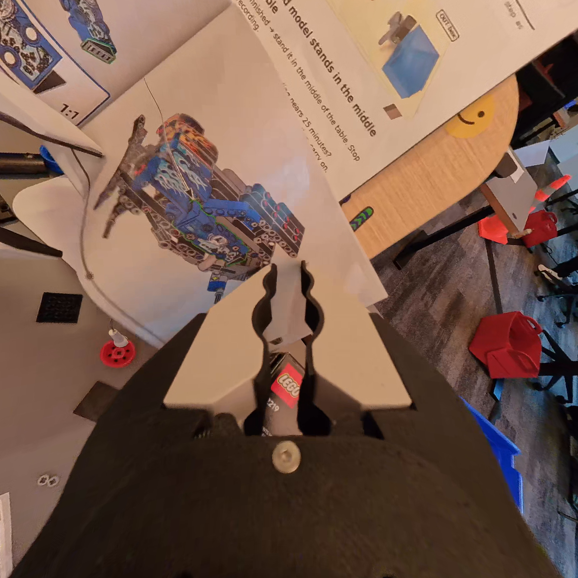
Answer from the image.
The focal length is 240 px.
Prompt: i need the depth for the blue bin at column 505, row 455
Use cm.
Response: 39.8

Prompt: If I drew a straight line from the surface at column 505, row 12 to the blue bin at column 505, row 455, how long would it be in cm?
Response: 55.4

Prompt: Looking at this photo, what's the depth of the surface at column 457, row 32 in cm?
Response: 12.2

Prompt: distance the surface at column 457, row 32 and the surface at column 104, row 254
Use cm.
Response: 21.6

